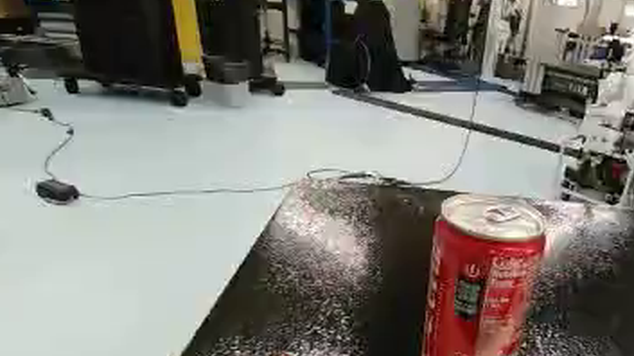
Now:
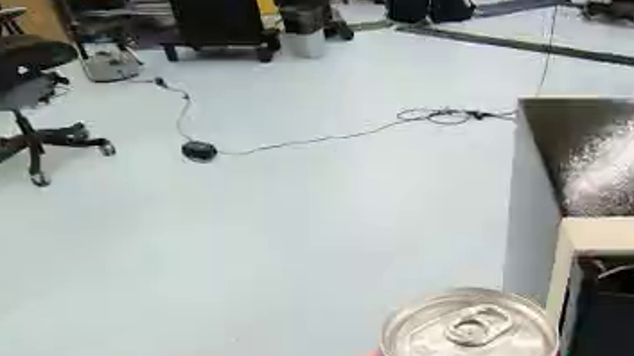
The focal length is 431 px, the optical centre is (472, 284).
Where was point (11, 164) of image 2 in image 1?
out of view
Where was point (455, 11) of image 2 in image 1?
[394, 83]
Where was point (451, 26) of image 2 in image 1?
[388, 95]
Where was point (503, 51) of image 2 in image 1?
[433, 124]
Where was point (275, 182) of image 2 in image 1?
[137, 235]
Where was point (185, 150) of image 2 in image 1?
[41, 189]
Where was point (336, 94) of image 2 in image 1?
[246, 146]
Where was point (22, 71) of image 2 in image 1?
out of view
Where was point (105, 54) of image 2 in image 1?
out of view
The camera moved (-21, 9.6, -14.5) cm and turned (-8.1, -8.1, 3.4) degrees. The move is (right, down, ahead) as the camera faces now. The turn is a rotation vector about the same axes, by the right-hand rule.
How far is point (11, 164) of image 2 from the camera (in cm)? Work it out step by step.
In image 1: out of view, so can't triangulate
Depth ≈ 219.5 cm
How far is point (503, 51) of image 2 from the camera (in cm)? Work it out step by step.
In image 1: (433, 124)
Lens distortion: small
Corrected for the turn = (433, 124) rotated by (8.1, 8.1, -3.4) degrees = (482, 52)
Parallax in x = 482 - 503 = -21 px
Pixels from centre = 482 - 472 = 10 px
Depth = (focal length × move right - pixels from centre × move ahead) / parallax = (431 × (-21) - 10 × (-14.5)) / (-21) = (-9051 - (-145)) / (-21) = -8906 / (-21) = 424.1 cm
